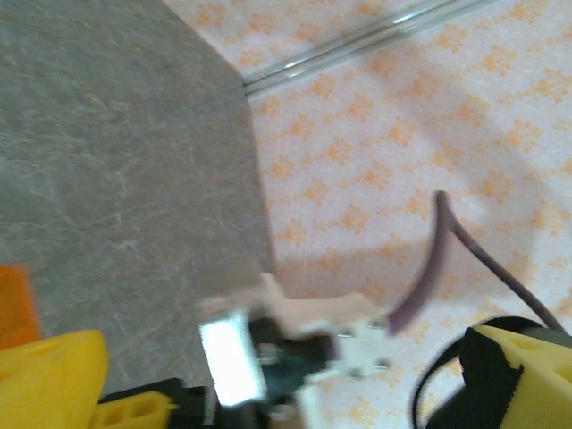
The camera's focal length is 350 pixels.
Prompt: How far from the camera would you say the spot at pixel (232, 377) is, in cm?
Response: 11

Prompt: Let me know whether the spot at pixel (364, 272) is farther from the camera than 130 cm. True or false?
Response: False.

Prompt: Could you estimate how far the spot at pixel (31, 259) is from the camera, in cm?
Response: 26

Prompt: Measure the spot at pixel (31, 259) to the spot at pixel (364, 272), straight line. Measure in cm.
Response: 54

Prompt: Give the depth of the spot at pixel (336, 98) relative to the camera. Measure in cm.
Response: 71

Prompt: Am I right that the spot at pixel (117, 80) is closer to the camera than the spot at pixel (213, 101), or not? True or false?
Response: True.

